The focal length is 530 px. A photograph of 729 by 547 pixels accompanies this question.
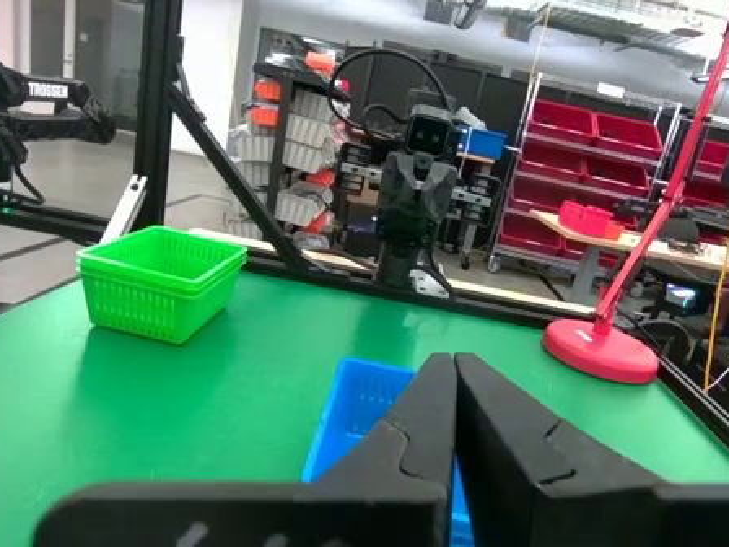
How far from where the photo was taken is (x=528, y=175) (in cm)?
395.4

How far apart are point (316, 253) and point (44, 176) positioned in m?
3.89

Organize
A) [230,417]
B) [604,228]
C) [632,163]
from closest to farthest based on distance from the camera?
[230,417] → [604,228] → [632,163]

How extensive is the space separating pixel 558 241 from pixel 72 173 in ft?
12.54

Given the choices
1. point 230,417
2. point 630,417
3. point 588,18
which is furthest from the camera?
point 588,18

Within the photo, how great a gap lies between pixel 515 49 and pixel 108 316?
4847 mm

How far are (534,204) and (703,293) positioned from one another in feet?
4.46

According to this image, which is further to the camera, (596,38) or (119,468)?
(596,38)

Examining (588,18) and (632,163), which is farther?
(588,18)

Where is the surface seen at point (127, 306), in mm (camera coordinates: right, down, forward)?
(-210, 30, 481)

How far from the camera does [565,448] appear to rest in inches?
2.46

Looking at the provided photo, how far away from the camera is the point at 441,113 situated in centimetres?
58.8

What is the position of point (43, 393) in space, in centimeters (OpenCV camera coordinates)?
(-23.4, 8.8, 39.6)

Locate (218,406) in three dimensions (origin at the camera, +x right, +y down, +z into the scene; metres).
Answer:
(-0.114, 0.105, 0.420)

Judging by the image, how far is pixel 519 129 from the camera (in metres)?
4.02

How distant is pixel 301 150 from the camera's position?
260.8cm

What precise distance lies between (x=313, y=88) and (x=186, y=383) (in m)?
2.35

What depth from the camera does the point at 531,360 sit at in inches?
24.60

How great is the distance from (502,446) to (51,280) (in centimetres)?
286.7

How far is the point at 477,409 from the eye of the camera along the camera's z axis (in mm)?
79

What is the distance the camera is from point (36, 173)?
3.97 meters

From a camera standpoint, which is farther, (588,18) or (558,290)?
(588,18)

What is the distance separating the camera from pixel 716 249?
2.54 metres
